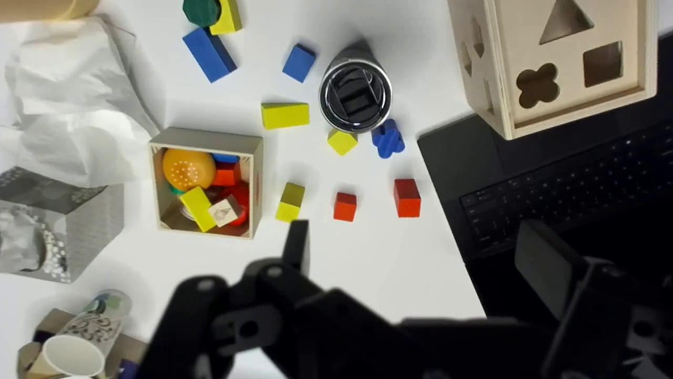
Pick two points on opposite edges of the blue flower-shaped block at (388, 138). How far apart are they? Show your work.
True span ~ 3.5 cm
Opposite edges: (374, 145), (399, 133)
Apparent span = sqrt((399 - 374)**2 + (145 - 133)**2) = 28 px
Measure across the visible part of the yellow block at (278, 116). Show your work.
True span ~ 6.1 cm
Opposite edges: (262, 116), (308, 116)
Apparent span = 308 - 262 = 46 px
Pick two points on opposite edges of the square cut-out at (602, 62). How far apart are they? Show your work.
True span ~ 3.3 cm
Opposite edges: (598, 47), (608, 81)
Apparent span = sqrt((608 - 598)**2 + (81 - 47)**2) = 35 px
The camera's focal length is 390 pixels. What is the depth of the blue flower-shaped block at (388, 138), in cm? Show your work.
Depth = focal length * true span / apparent span = 390 * 3.5 / 28 = 48.8 cm
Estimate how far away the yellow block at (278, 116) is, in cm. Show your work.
Depth = focal length * true span / apparent span = 390 * 6.1 / 46 = 51.7 cm
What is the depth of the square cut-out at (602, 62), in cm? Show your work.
Depth = focal length * true span / apparent span = 390 * 3.3 / 35 = 36.8 cm
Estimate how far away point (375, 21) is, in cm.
46.6
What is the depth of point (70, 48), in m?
0.436
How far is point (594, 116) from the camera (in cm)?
50.6
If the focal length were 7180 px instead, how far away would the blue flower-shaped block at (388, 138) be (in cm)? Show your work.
Depth = focal length * true span / apparent span = 7180 * 3.5 / 28 = 897.5 cm
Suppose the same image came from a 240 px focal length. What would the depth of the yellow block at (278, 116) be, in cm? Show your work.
Depth = focal length * true span / apparent span = 240 * 6.1 / 46 = 31.8 cm
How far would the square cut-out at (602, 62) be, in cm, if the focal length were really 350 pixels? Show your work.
Depth = focal length * true span / apparent span = 350 * 3.3 / 35 = 33.0 cm
